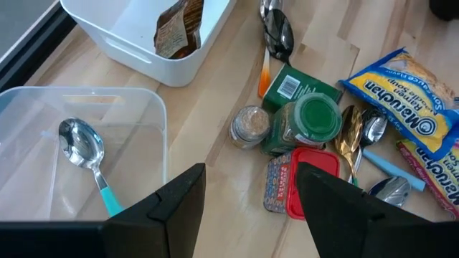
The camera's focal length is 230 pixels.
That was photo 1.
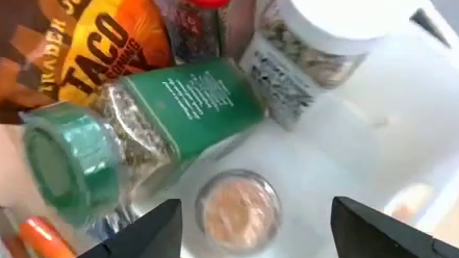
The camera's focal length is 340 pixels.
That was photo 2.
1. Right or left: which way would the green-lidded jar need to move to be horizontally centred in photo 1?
Left.
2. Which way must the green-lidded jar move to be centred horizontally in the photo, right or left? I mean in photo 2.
Right.
